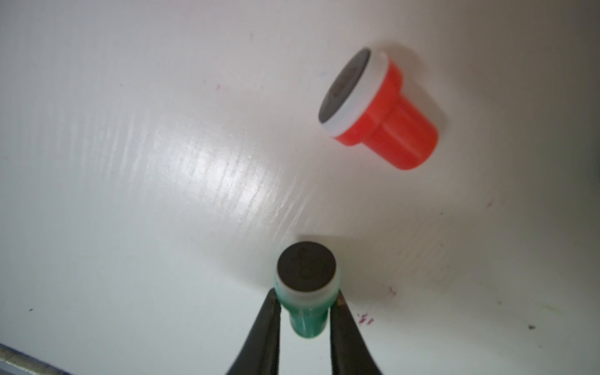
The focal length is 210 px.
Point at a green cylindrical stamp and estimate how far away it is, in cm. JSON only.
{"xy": [297, 271], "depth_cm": 8.9}
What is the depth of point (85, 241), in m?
0.10
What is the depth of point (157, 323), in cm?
11.5
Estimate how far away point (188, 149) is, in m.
0.09
